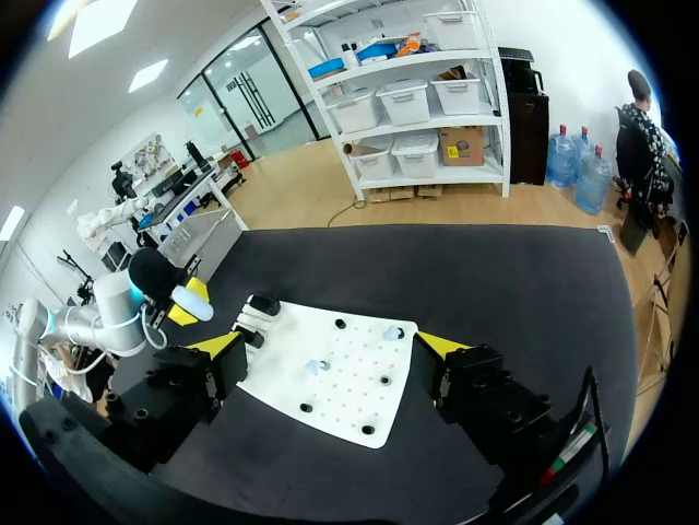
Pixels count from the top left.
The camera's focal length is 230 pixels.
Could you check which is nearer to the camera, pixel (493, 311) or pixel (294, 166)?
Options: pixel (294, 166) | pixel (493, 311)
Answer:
pixel (493, 311)
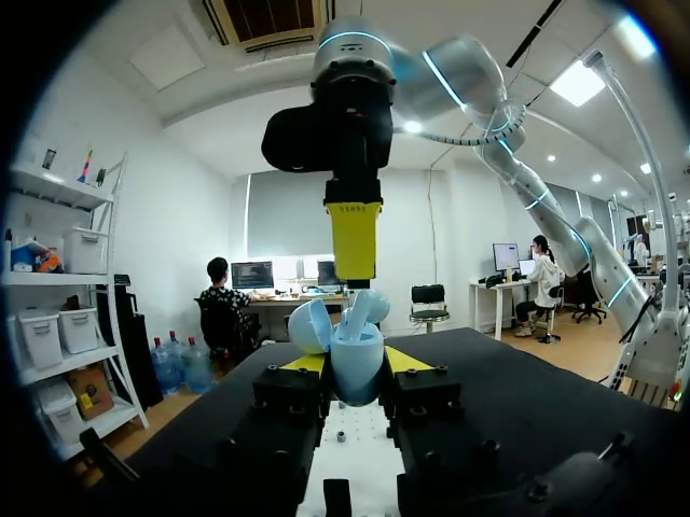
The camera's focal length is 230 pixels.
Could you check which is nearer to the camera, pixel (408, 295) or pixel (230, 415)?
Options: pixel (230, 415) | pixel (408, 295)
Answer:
pixel (230, 415)
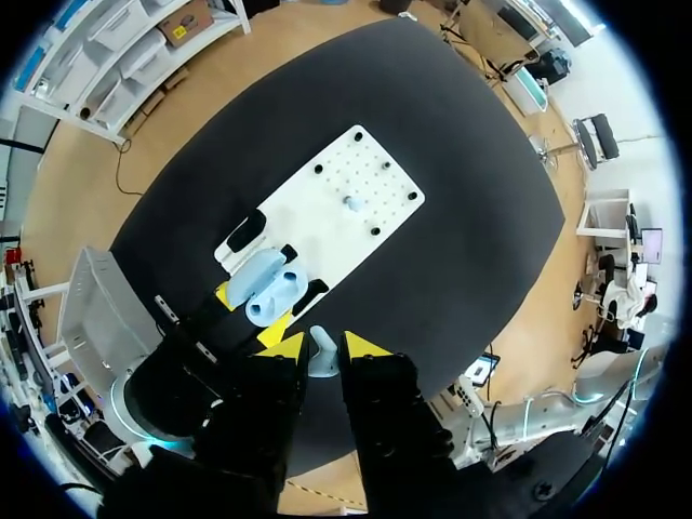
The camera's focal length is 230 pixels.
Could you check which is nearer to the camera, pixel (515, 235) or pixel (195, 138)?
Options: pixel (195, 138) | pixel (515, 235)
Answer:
pixel (195, 138)
